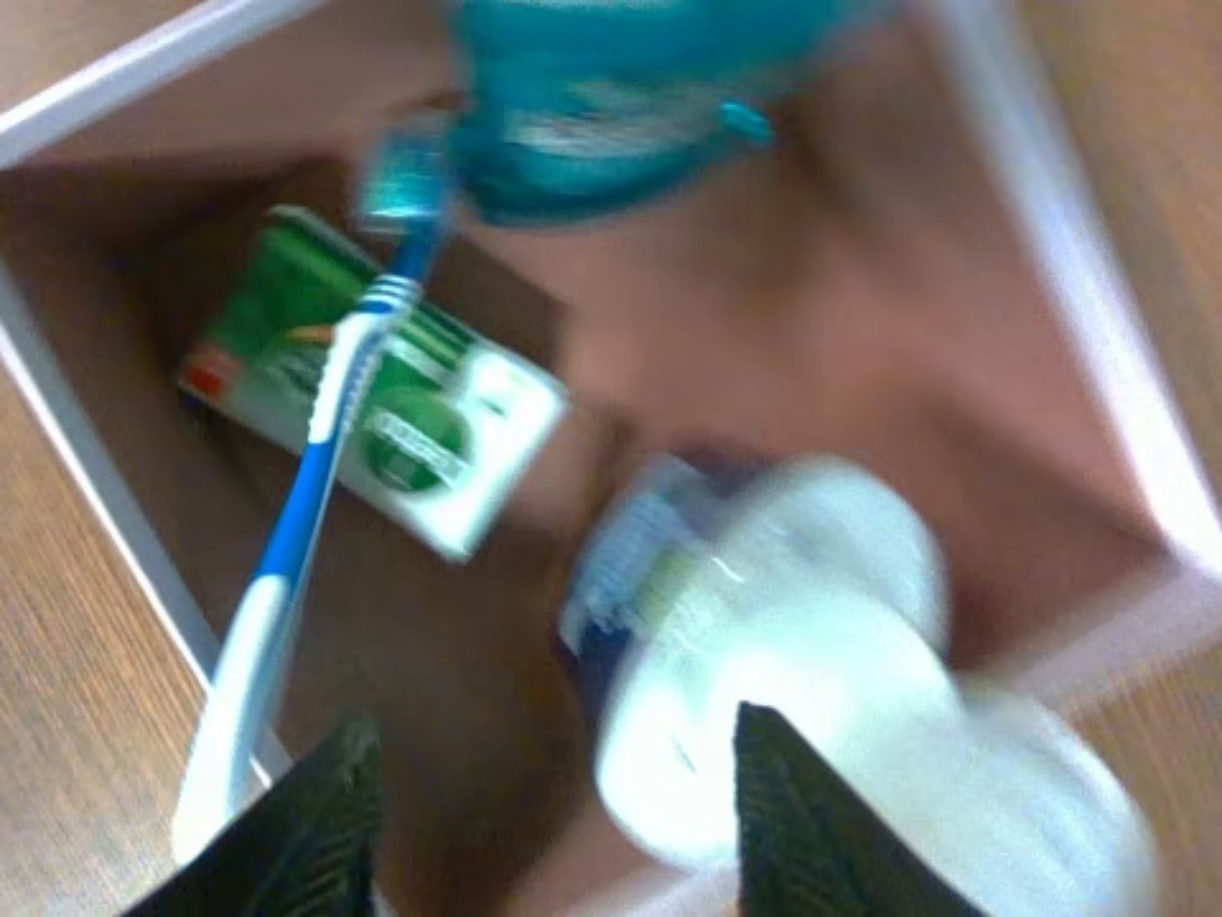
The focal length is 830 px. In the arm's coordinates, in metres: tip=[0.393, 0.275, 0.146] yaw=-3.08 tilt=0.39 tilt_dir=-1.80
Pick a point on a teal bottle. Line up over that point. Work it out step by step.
Teal bottle: at (607, 103)
Going straight down, the gripper lands at: (479, 545)
Gap right in the picture ≈ 0.017 m
Gap up in the picture ≈ 0.093 m
Picture right, in the arm's axes = (cos(yaw), sin(yaw)) = (cos(-3.08), sin(-3.08)) = (-0.998, -0.062)
Picture up, in the arm's axes = (-sin(yaw), cos(yaw)) = (0.062, -0.998)
Move = gap right × picture right + gap up × picture up = 0.017 × (-0.998, -0.062) + 0.093 × (0.062, -0.998) = (-0.011, -0.094) m
Target = tip + move = (0.393, 0.275) + (-0.011, -0.094) = (0.382, 0.181) m
Length of the move = √((-0.011)² + (-0.094)²) = 0.095 m
Lined up before moving (within 0.02 m)? 0.095 ≥ 0.02, so no
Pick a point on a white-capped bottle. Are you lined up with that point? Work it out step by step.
White-capped bottle: at (800, 676)
Going straight down, the gripper lands at: (479, 545)
Gap right in the picture ≈ 0.046 m
Gap up in the picture ≈ -0.003 m
Picture right, in the arm's axes = (cos(yaw), sin(yaw)) = (cos(-3.08), sin(-3.08)) = (-0.998, -0.062)
Picture up, in the arm's axes = (-sin(yaw), cos(yaw)) = (0.062, -0.998)
Move = gap right × picture right + gap up × picture up = 0.046 × (-0.998, -0.062) + (-0.003) × (0.062, -0.998) = (-0.046, 0.000) m
Target = tip + move = (0.393, 0.275) + (-0.046, 0.000) = (0.347, 0.275) m
Length of the move = √((-0.046)² + 0.000²) = 0.046 m
Lined up (within 0.02 m)? 0.046 ≥ 0.02, so no
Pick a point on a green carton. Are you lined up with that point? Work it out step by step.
Green carton: at (385, 385)
Going straight down, the gripper lands at: (479, 545)
Gap right in the picture ≈ -0.026 m
Gap up in the picture ≈ 0.046 m
Picture right, in the arm's axes = (cos(yaw), sin(yaw)) = (cos(-3.08), sin(-3.08)) = (-0.998, -0.062)
Picture up, in the arm's axes = (-sin(yaw), cos(yaw)) = (0.062, -0.998)
Move = gap right × picture right + gap up × picture up = -0.026 × (-0.998, -0.062) + 0.046 × (0.062, -0.998) = (0.029, -0.044) m
Target = tip + move = (0.393, 0.275) + (0.029, -0.044) = (0.422, 0.231) m
Length of the move = √(0.029² + (-0.044)²) = 0.053 m
Lined up (within 0.02 m)? 0.053 ≥ 0.02, so no
